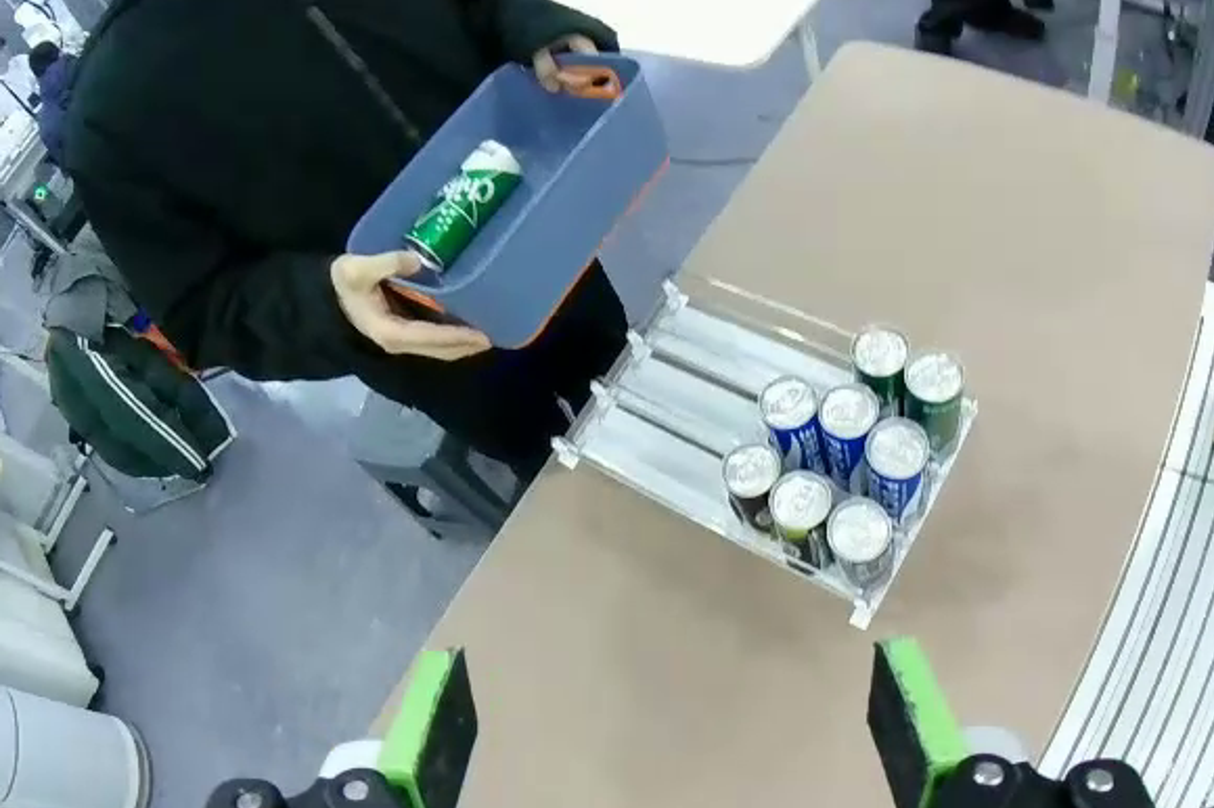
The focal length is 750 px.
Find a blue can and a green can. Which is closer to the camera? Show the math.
Blue can: at (901, 446), depth ~ 58.8 cm
Green can: at (486, 181), depth ~ 67.2 cm
Comparison: 58.8 < 67.2
Answer: blue can
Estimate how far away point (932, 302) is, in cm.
79.8
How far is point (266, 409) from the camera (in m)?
2.29
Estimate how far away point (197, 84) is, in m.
0.53
